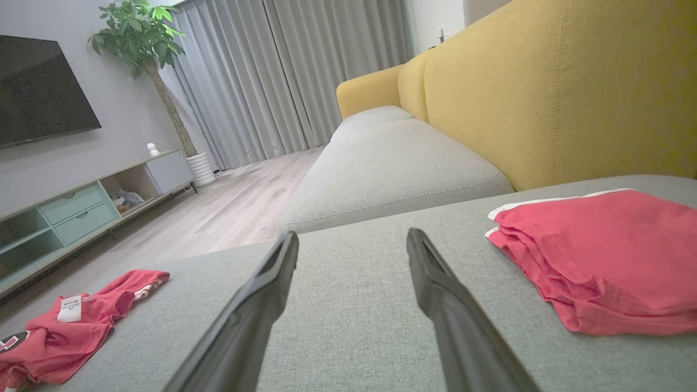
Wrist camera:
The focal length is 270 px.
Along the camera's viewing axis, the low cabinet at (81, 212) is 177 cm out.
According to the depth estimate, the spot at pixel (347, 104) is 269 cm from the camera.
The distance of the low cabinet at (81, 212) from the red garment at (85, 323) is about 206 cm.
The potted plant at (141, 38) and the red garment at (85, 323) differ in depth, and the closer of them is the red garment.
